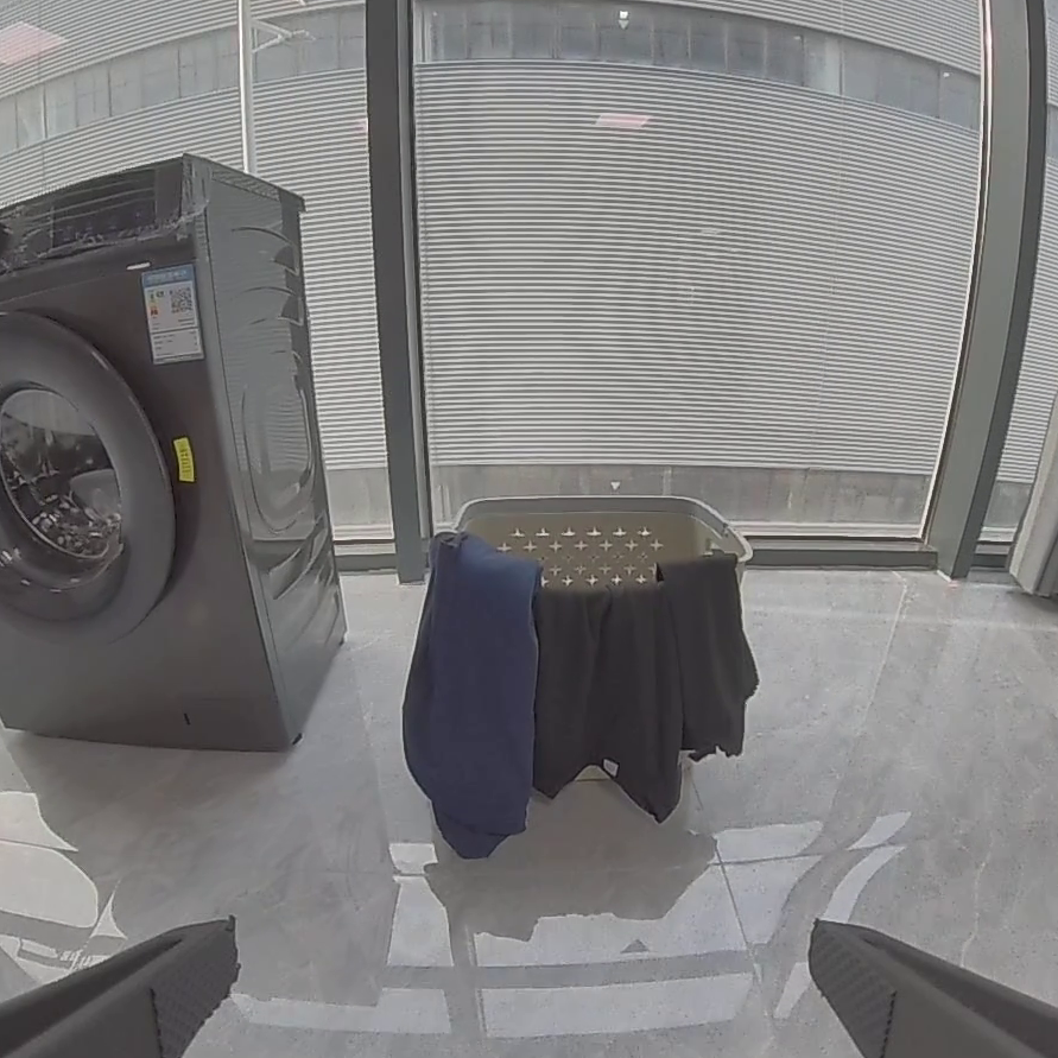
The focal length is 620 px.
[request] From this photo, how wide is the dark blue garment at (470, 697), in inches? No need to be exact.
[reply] 6
